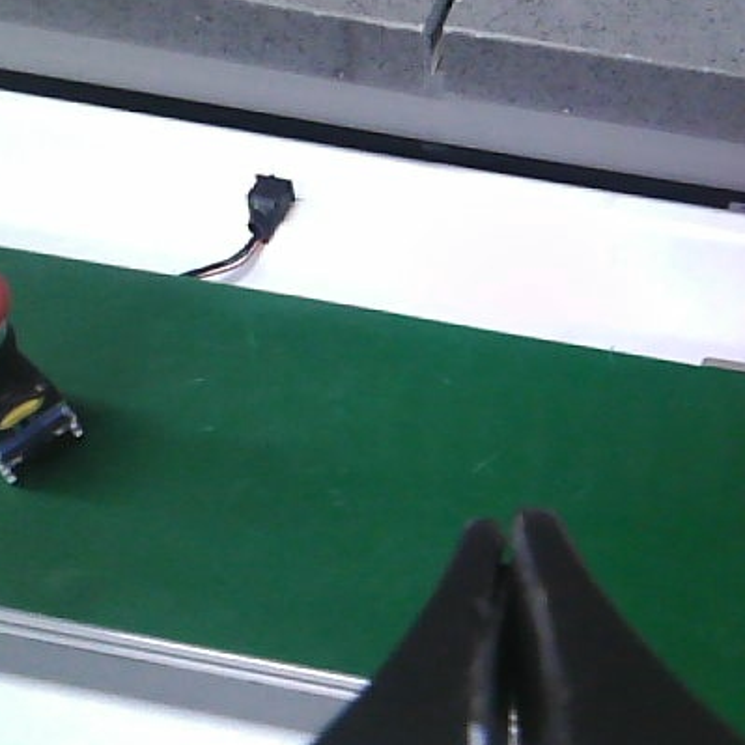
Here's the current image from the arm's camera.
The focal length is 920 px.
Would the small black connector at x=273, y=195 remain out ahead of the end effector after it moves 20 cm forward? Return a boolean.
true
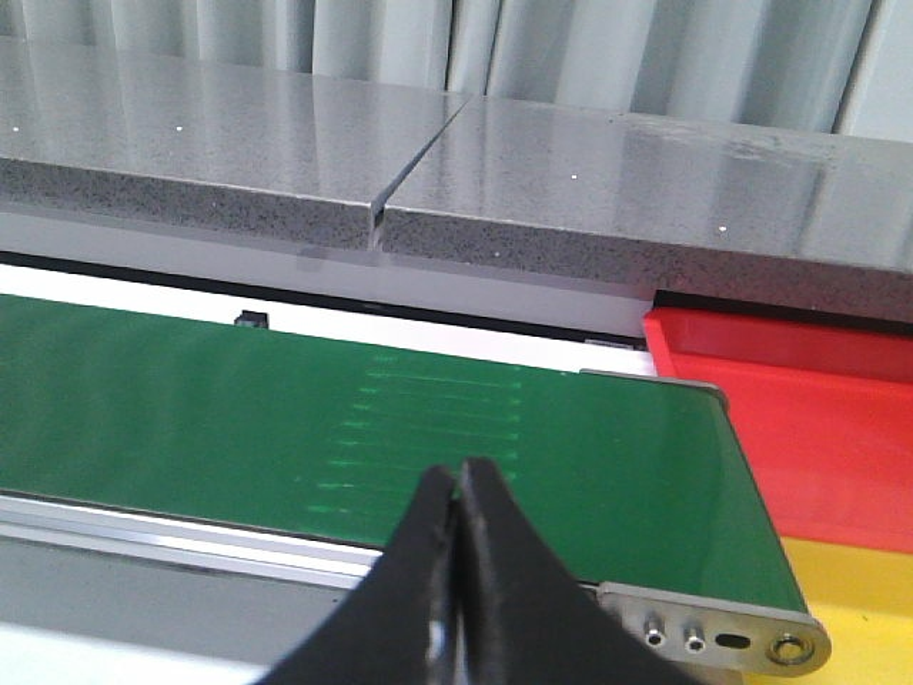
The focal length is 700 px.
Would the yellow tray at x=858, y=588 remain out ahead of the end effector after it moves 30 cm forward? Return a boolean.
false
